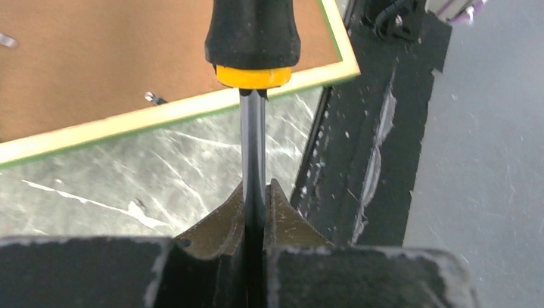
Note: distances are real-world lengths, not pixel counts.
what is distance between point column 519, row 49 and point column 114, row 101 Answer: 481 millimetres
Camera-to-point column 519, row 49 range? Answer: 410 millimetres
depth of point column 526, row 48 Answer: 414 millimetres
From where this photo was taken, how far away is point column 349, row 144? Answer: 335 millimetres
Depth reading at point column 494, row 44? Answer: 401 millimetres
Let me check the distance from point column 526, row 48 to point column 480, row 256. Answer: 279 millimetres
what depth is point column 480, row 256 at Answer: 350 millimetres
